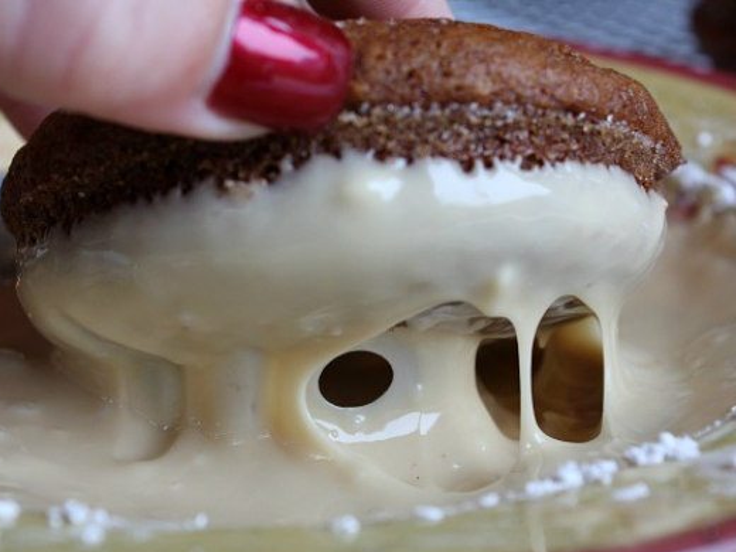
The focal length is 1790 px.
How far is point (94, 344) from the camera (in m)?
0.19
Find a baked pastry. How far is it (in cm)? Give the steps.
Location: (347, 252)
Edge pixels: (30, 314), (675, 162)
Span in pixels = sqrt((675 - 30)^2 + (314 - 162)^2) = 663 px
True span ≈ 6.7 cm
Depth = focal length * true span / span in pixels = 1790 * 6.7 / 663 = 18.1 cm
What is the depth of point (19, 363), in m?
0.21
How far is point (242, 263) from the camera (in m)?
0.18
